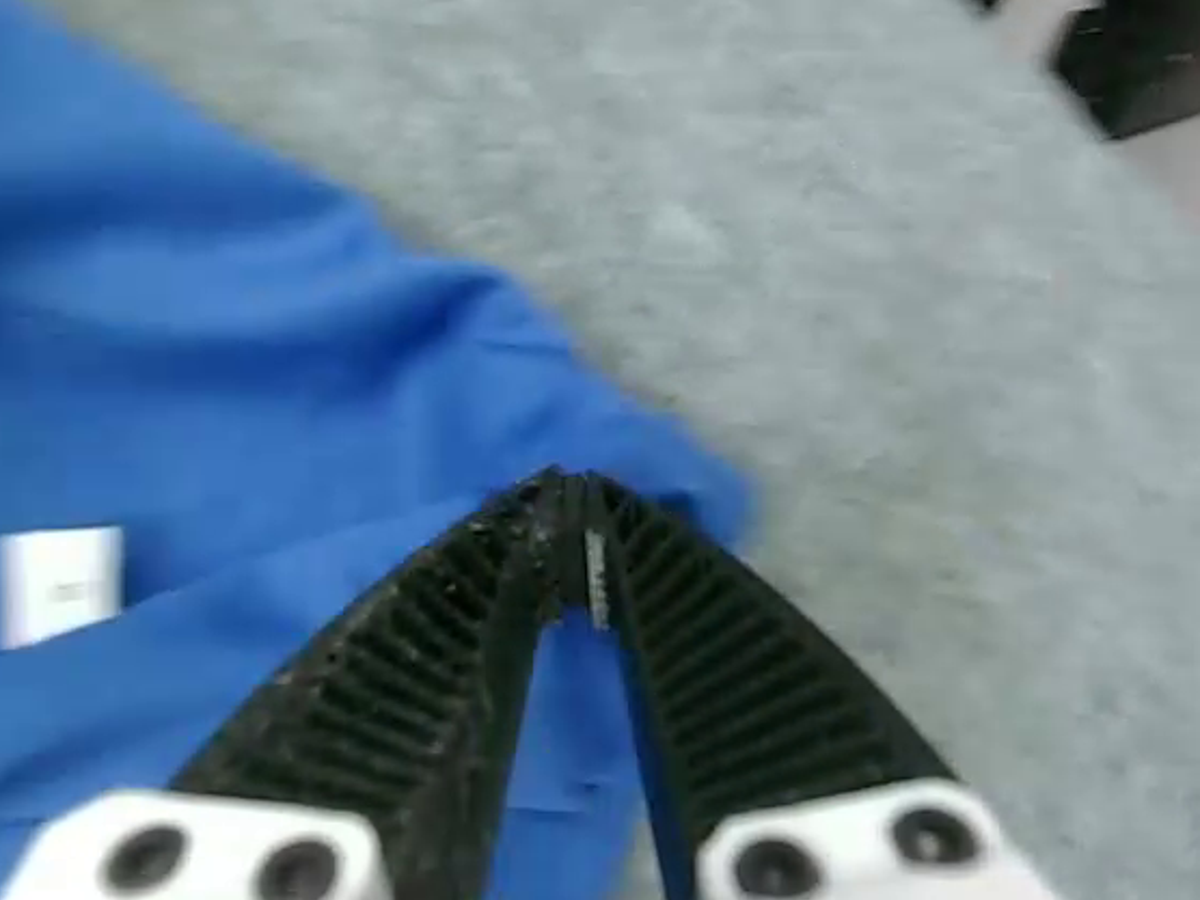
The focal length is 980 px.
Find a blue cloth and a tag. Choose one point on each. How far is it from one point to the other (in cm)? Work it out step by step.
Blue cloth: pixel (191, 352), depth ≈ 18.8 cm
Tag: pixel (55, 575), depth ≈ 17.5 cm
Offset across the image ≈ 4.4 cm
Depth offset = 18.8 − 17.5 = 1.3 cm
Distance = √(offset across the image² + depth offset²) = √(4.4² + 1.3²) = 4.6 cm
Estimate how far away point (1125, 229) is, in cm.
28.7
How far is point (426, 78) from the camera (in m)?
0.217
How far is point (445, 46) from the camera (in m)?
0.219
